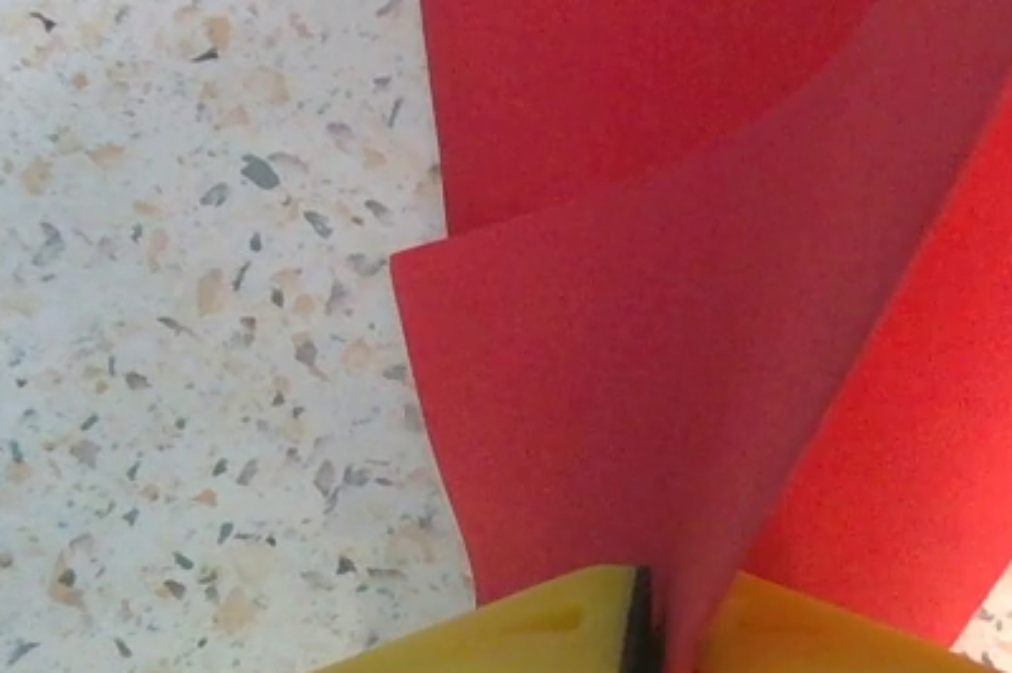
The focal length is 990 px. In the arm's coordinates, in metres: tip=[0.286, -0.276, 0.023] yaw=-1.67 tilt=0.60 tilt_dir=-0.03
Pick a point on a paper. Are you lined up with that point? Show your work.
Paper: pixel (772, 26)
Where the gripper would land, going straight down: (663, 594)
Gap right in the picture ≈ 0.011 m
Gap up in the picture ≈ 0.060 m
Picture right, in the arm's axes = (cos(yaw), sin(yaw)) = (cos(-1.67), sin(-1.67)) = (-0.099, -0.995)
Picture up, in the arm's axes = (-sin(yaw), cos(yaw)) = (0.995, -0.099)
Move = gap right × picture right + gap up × picture up = 0.011 × (-0.099, -0.995) + 0.060 × (0.995, -0.099) = (0.059, -0.017) m
Goal = tip + move = (0.286, -0.276) + (0.059, -0.017) = (0.345, -0.293) m
Distance to move = √(0.059² + (-0.017)²) = 0.061 m
Lined up (within 0.02 m)? 0.061 ≥ 0.02, so no
